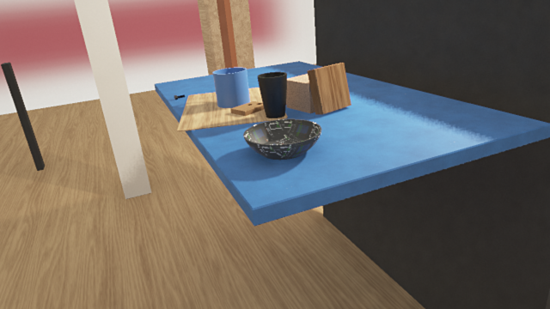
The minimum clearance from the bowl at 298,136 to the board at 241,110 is 18.3 cm.
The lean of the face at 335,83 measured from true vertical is 13 degrees.
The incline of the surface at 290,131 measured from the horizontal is 50 degrees.
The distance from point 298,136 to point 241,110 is 24.0 cm.
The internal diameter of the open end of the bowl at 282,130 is 13.3 cm.
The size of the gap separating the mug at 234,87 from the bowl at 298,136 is 27.1 cm.
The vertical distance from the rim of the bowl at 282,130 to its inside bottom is 3.2 cm.
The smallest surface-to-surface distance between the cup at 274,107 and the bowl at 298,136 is 12.2 cm.
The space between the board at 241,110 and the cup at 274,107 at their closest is 3.9 cm.
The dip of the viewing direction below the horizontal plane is 22 degrees.
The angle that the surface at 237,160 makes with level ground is 0 degrees.
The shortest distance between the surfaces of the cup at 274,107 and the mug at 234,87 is 10.5 cm.
